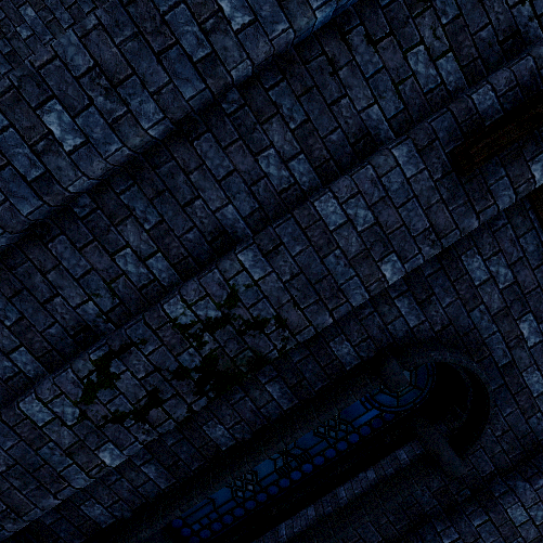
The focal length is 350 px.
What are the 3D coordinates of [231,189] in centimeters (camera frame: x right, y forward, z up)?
(-34, 298, 71)

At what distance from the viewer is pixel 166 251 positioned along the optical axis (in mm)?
3065

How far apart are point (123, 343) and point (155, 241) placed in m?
0.89

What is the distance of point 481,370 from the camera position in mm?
3278

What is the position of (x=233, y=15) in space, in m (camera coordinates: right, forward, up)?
(-0.26, 2.43, 1.80)

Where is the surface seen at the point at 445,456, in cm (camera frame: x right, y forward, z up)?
(175, 343, -185)

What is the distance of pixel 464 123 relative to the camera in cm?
270

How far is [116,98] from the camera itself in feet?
8.21

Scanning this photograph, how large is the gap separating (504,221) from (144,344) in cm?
344

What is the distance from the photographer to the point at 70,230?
2.97 metres

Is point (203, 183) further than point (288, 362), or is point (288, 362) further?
point (288, 362)

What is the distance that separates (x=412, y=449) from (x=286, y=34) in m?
4.13

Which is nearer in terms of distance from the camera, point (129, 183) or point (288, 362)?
point (129, 183)

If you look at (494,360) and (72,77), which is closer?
(72,77)

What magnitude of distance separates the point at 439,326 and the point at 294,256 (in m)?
1.72

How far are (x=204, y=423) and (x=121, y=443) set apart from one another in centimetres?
74

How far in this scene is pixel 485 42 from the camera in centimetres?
284

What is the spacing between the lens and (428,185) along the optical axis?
2.79 meters

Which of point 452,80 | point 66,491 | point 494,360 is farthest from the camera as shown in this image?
point 494,360

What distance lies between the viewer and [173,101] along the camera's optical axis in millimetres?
2532

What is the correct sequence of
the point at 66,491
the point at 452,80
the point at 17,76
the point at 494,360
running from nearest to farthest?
the point at 17,76
the point at 452,80
the point at 66,491
the point at 494,360

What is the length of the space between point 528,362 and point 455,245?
1575 mm

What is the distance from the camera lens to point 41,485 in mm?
3175
